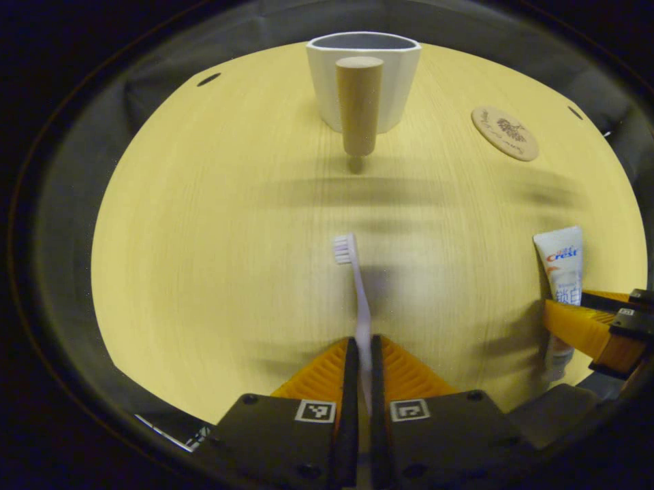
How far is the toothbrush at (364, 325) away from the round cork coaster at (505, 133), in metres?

approx 0.264 metres

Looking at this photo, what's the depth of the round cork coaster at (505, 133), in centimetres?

Roughly 14.7 centimetres.

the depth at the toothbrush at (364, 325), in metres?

Close to 0.135 metres.

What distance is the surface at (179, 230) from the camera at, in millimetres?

Roughly 175 millimetres from the viewpoint.

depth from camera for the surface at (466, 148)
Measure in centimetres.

Maybe 15.2 centimetres.

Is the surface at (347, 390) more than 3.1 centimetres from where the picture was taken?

yes

